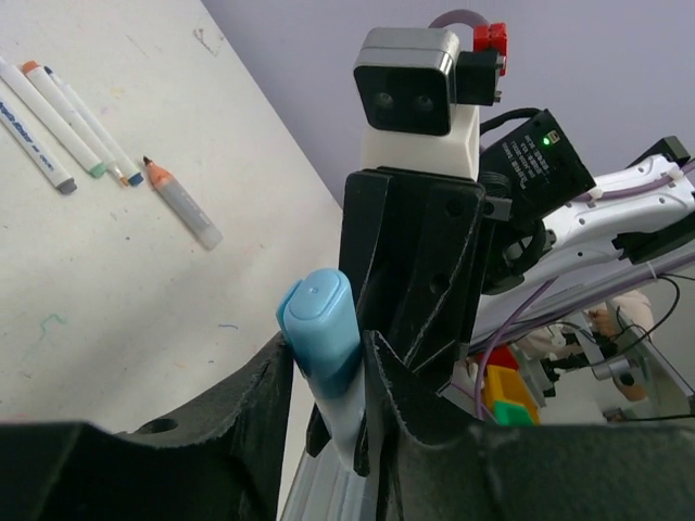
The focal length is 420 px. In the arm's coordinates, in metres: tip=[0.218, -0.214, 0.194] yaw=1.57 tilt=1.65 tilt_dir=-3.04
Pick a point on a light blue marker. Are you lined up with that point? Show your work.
Light blue marker: at (317, 317)
Spot straight below the gripper: (49, 474)
Error right in the image ~ -0.023 m (measured parallel to the ground, though from here the point appears right of the landing spot)
Error up in the image ~ -0.017 m (measured parallel to the ground, though from here the point appears above the landing spot)
Image right, in the arm's axes = (cos(yaw), sin(yaw)) = (cos(1.57), sin(1.57)) = (0.001, 1.000)
Image up, in the arm's axes = (-sin(yaw), cos(yaw)) = (-1.000, 0.001)
Move = error right * image right + error up * image up = -0.023 * (0.001, 1.000) + (-0.017) * (-1.000, 0.001) = (0.017, -0.023) m
New position = tip + move = (0.218, -0.214) + (0.017, -0.023) = (0.235, -0.237) m
Distance to move = sqrt(0.017**2 + (-0.023)**2) = 0.029 m
Lined up (within 0.02 m)? 0.029 >= 0.02, so no
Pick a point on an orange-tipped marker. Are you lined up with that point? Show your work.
Orange-tipped marker: at (165, 183)
Spot straight below the gripper: (49, 474)
Error right in the image ~ -0.031 m (measured parallel to the ground, though from here the point appears right of the landing spot)
Error up in the image ~ 0.248 m
Image right, in the arm's axes = (cos(yaw), sin(yaw)) = (cos(1.57), sin(1.57)) = (0.001, 1.000)
Image up, in the arm's axes = (-sin(yaw), cos(yaw)) = (-1.000, 0.001)
Move = error right * image right + error up * image up = -0.031 * (0.001, 1.000) + 0.248 * (-1.000, 0.001) = (-0.248, -0.031) m
New position = tip + move = (0.218, -0.214) + (-0.248, -0.031) = (-0.030, -0.245) m
Distance to move = sqrt((-0.248)**2 + (-0.031)**2) = 0.250 m
Lined up (within 0.02 m)? 0.250 >= 0.02, so no
